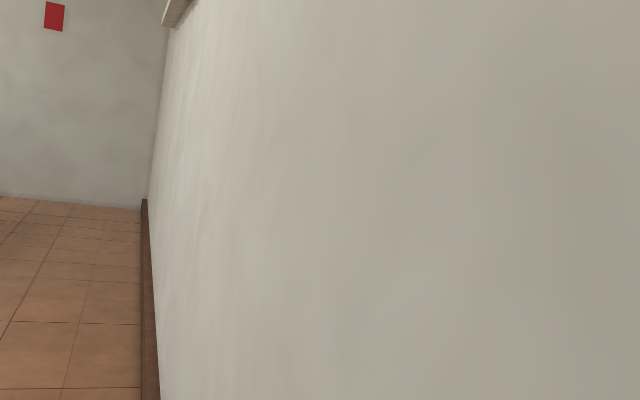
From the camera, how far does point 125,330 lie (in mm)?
2587

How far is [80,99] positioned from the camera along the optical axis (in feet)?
15.56

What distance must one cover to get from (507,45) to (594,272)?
0.486 ft

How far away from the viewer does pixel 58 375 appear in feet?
6.90

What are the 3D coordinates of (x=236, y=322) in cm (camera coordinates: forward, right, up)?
(89.1, -14.5, -21.3)

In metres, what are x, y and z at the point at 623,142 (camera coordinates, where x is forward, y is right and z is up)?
(0.230, 0.136, 0.026)

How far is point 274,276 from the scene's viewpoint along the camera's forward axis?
2.329ft

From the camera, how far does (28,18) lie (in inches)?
176.27

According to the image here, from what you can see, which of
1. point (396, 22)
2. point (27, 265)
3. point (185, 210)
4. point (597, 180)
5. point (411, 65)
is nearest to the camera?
point (597, 180)

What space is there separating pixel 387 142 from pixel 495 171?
0.480 ft

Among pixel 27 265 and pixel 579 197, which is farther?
pixel 27 265

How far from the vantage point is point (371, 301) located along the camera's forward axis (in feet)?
1.43

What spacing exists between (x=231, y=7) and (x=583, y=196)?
1.29 meters

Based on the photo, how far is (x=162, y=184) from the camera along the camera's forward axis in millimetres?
3188

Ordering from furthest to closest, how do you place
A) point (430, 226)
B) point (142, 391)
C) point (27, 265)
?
point (27, 265), point (142, 391), point (430, 226)

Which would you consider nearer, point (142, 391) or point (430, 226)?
point (430, 226)

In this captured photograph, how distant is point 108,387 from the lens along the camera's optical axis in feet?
6.83

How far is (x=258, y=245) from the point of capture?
0.81 meters

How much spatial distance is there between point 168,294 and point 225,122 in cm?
105.1

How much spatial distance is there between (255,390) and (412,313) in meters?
0.43

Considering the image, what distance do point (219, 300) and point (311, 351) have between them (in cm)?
54.5

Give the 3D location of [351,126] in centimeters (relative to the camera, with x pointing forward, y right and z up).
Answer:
(51.9, 3.2, 7.5)

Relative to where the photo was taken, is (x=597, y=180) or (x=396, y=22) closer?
(x=597, y=180)
